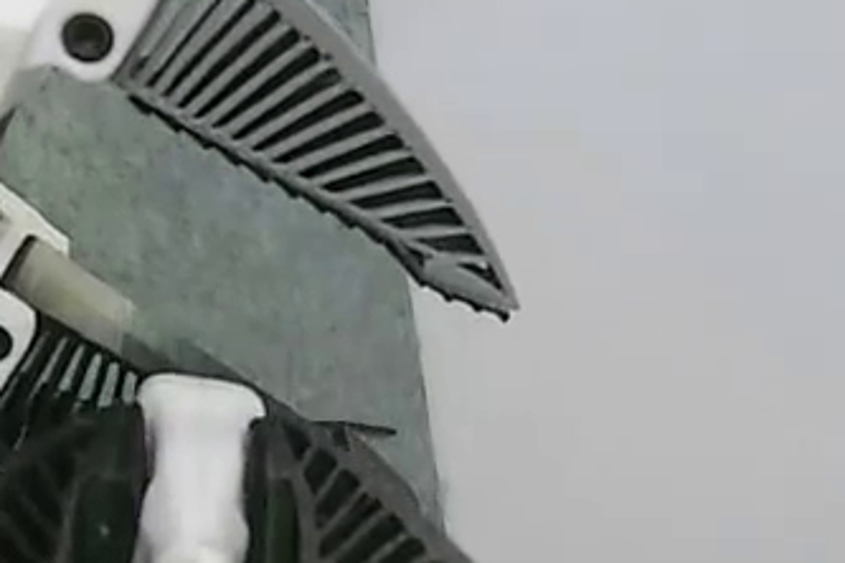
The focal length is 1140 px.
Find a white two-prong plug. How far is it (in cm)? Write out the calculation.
Pixel: (186, 556)
Opposite edges: (141, 548), (248, 549)
Size in the image = √((248 − 141)² + (549 − 548)²) = 107 px
True size ≈ 1.1 cm
Distance from the camera = focal length × true size / size in the image = 1140 × 1.1 / 107 = 11.7 cm
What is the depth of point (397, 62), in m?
0.628
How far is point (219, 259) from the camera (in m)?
0.482
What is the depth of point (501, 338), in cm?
57.0
